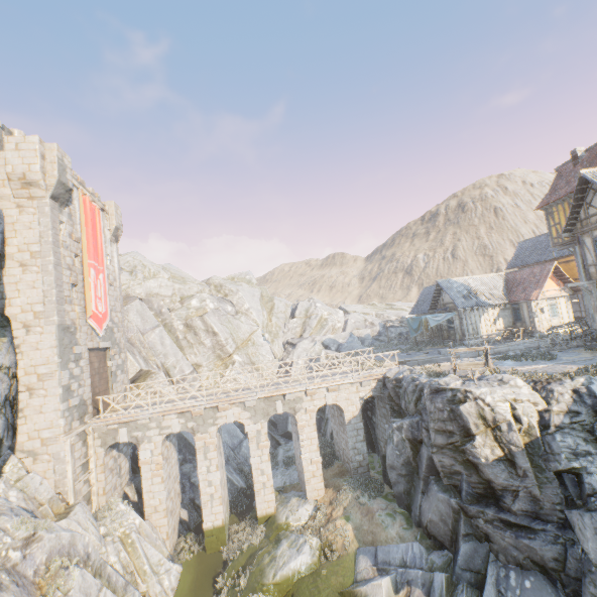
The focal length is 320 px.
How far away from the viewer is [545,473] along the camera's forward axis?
11.2 m

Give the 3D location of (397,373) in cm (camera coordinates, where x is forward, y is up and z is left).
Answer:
(1971, -462, -609)

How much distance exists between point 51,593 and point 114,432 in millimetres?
8309

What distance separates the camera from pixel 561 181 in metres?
22.6

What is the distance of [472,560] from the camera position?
41.0ft

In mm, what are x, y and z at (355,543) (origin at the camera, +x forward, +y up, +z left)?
(15493, -11736, -2740)

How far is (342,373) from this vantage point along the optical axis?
22.5m

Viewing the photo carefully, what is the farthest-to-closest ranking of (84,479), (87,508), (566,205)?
(566,205)
(84,479)
(87,508)

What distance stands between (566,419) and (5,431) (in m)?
21.7

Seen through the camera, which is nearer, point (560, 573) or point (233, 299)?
point (560, 573)

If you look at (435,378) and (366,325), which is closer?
(435,378)

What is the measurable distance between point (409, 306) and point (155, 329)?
41.2m

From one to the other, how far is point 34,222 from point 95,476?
1364cm

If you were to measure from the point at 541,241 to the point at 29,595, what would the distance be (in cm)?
4430

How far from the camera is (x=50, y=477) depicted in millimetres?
15221

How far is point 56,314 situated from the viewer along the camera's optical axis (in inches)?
630

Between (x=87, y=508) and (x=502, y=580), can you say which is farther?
(x=87, y=508)

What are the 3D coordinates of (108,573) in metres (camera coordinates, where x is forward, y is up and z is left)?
(12.98, -10.96, 7.56)

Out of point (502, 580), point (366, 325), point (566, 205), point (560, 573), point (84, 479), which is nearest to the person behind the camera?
point (560, 573)

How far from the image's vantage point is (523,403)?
12.1 meters

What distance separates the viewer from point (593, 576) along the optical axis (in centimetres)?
956

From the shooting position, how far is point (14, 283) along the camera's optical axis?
15.8 m

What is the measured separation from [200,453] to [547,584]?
52.6 feet
